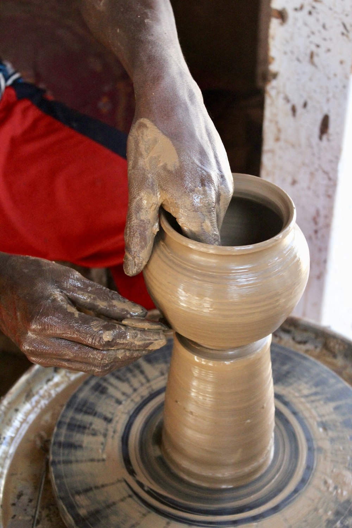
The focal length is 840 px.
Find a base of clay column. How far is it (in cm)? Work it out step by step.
Pixel: (218, 413)
Edges: (215, 487), (222, 351)
Apparent size = √((222 − 215)² + (487 − 351)²) = 136 px
True size ≈ 12.1 cm
Distance from the camera = focal length × true size / apparent size = 840 × 12.1 / 136 = 74.7 cm
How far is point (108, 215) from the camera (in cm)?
94.1
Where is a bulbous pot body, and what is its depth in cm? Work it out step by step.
Pixel: (232, 269)
Edges: (171, 325), (294, 212)
Apparent size = √((294 − 171)² + (325 − 212)²) = 167 px
True size ≈ 13.4 cm
Distance from the camera = focal length × true size / apparent size = 840 × 13.4 / 167 = 67.4 cm
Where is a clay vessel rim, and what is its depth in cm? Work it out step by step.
Pixel: (239, 248)
Edges: (175, 240), (294, 205)
Apparent size = √((294 − 175)² + (240 − 205)²) = 124 px
True size ≈ 9.8 cm
Distance from the camera = focal length × true size / apparent size = 840 × 9.8 / 124 = 66.4 cm
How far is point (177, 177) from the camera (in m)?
0.689
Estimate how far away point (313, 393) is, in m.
0.851
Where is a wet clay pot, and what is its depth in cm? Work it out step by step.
Pixel: (226, 332)
Edges: (207, 484), (247, 176)
Apparent size = √((247 − 207)² + (484 − 176)²) = 311 px
True size ≈ 26.7 cm
Distance from the camera = focal length × true size / apparent size = 840 × 26.7 / 311 = 72.1 cm
